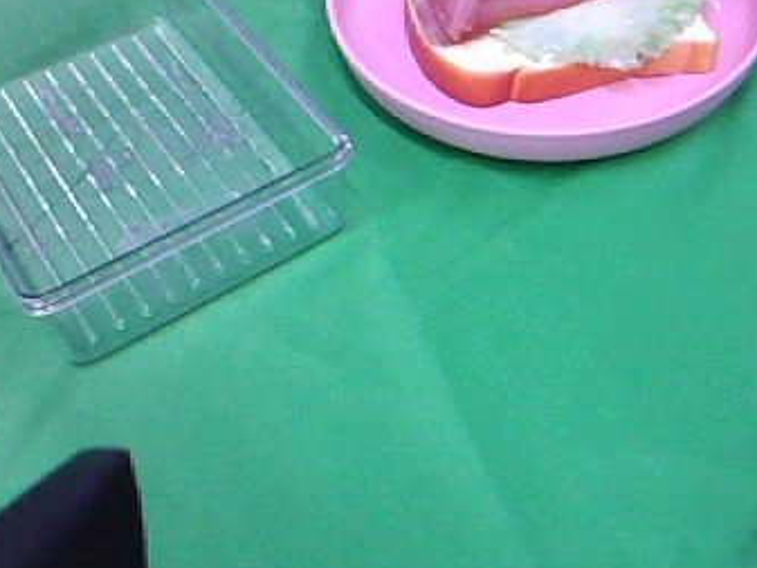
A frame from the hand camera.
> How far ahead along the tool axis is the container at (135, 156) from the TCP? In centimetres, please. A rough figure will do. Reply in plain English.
38 centimeters.
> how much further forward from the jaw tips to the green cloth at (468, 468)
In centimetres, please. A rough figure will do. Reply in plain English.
Roughly 24 centimeters.
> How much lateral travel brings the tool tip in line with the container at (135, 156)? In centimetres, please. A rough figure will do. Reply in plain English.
Should be 14 centimeters left.
